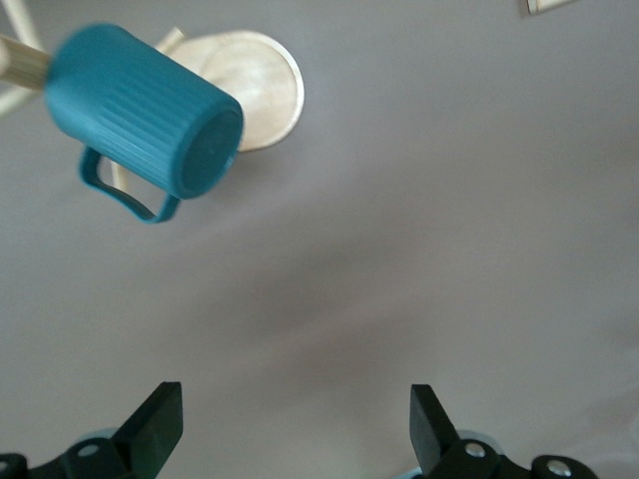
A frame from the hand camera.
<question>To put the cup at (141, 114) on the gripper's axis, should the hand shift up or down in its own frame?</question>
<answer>Up</answer>
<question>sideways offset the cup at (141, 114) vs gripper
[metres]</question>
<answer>Left: 0.10 m</answer>
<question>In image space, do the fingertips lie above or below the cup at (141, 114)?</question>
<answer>Below</answer>
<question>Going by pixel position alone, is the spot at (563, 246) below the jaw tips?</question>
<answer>No</answer>
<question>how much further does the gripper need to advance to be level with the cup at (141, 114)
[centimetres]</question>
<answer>8 cm</answer>
